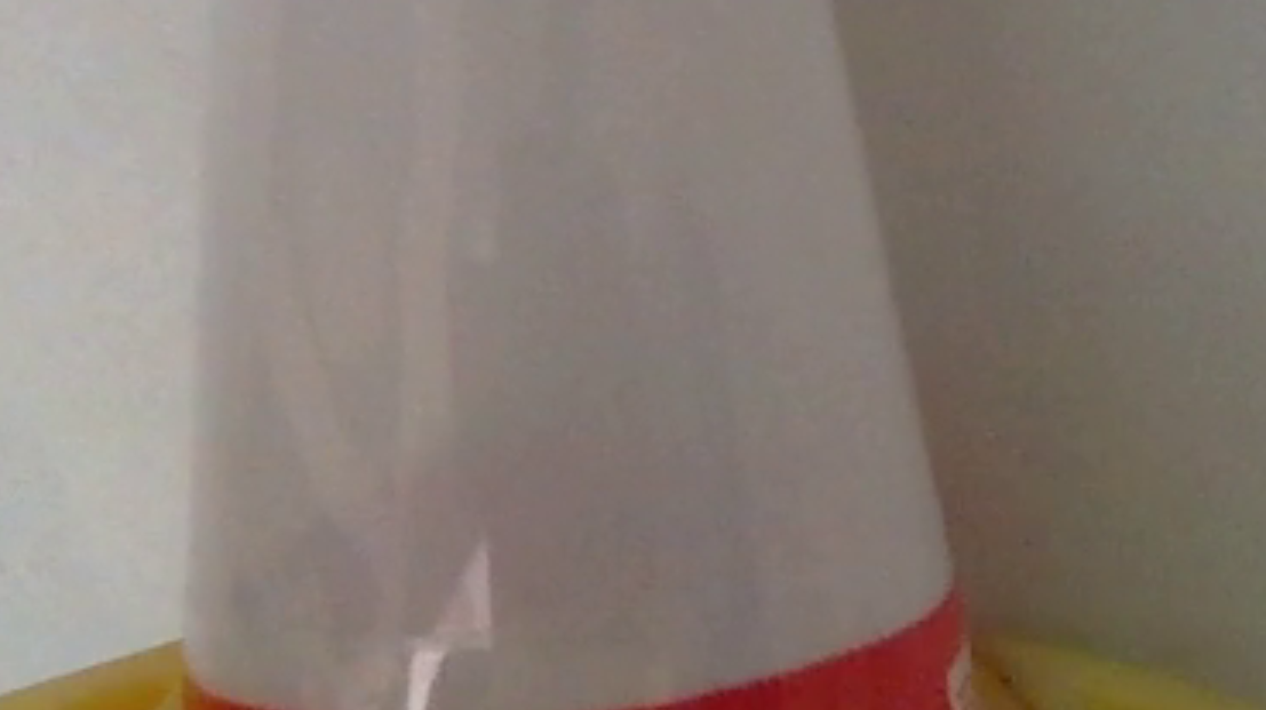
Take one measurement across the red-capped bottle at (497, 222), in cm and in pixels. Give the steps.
Real size ≈ 3.6 cm
Edges: (202, 225), (875, 220)
Apparent size = √((875 - 202)² + (225 - 220)²) = 673 px
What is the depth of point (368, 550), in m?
0.063
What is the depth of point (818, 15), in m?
0.074
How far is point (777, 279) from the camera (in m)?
0.067
